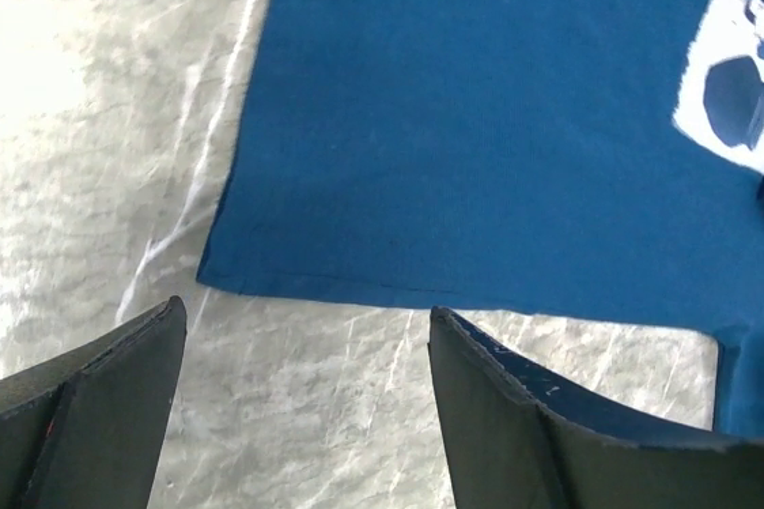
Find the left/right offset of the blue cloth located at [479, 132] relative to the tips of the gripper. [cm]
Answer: Right: 8.1 centimeters.
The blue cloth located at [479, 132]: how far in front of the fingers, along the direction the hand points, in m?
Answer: 0.137 meters.
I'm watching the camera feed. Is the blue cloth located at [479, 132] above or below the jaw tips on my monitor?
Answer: Above.
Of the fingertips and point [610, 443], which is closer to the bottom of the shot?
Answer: Point [610, 443].
